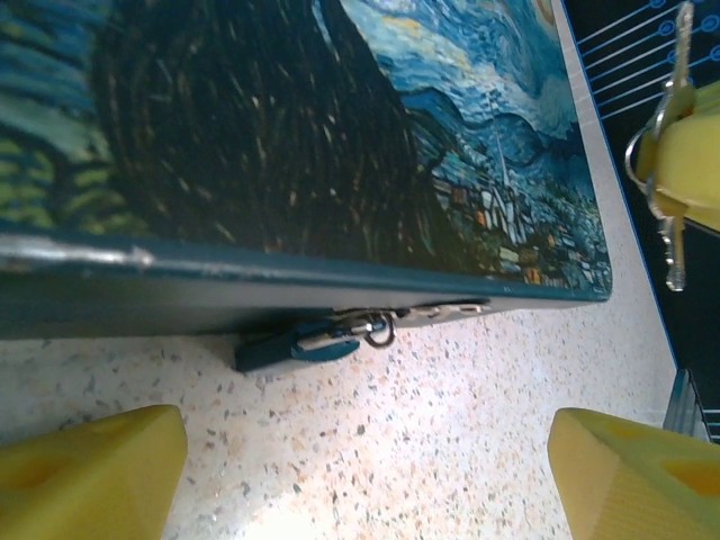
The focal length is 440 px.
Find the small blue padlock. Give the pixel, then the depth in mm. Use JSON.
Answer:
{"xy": [295, 344], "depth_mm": 104}

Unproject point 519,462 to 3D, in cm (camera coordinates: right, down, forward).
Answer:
(8.1, 9.8, 22.0)

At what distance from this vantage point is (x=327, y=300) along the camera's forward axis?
0.06m

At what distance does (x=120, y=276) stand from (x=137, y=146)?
0.039 ft

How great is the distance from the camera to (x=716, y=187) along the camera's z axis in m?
0.10

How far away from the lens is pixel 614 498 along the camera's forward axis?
7.0 cm

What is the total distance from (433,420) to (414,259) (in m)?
0.13

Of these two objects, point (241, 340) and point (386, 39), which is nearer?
point (386, 39)

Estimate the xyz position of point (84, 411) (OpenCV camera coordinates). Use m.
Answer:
(-0.060, 0.031, 0.094)

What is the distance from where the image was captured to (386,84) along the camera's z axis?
71mm

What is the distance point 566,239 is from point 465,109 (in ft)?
0.17

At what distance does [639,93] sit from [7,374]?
2.322 ft

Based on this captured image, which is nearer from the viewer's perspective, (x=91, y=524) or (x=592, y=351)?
(x=91, y=524)

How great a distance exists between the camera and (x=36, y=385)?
0.09 meters

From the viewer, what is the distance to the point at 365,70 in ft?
0.22

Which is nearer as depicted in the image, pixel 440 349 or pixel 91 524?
pixel 91 524

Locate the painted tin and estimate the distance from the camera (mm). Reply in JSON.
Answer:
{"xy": [339, 136], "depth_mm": 59}

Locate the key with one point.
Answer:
(673, 243)

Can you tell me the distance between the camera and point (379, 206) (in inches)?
2.45

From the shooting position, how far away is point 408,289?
6.5cm
